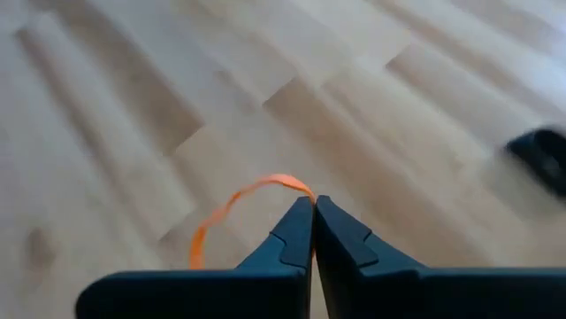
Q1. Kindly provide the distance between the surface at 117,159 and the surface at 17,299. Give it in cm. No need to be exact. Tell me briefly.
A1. Estimated: 11 cm.

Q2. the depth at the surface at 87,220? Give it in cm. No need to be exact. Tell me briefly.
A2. Maybe 21 cm.

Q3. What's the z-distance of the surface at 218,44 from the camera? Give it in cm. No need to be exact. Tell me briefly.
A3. I'd say 25 cm.

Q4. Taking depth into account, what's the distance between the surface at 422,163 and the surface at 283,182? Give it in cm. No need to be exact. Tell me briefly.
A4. Somewhere around 10 cm.

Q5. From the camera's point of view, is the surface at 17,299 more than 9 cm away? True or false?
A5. true

